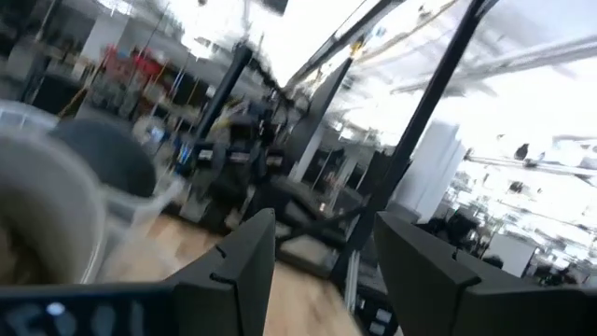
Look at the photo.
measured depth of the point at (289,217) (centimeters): 81
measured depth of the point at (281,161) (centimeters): 67
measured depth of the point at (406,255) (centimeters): 8
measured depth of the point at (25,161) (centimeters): 19
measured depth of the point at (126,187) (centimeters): 41
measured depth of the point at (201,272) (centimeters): 6
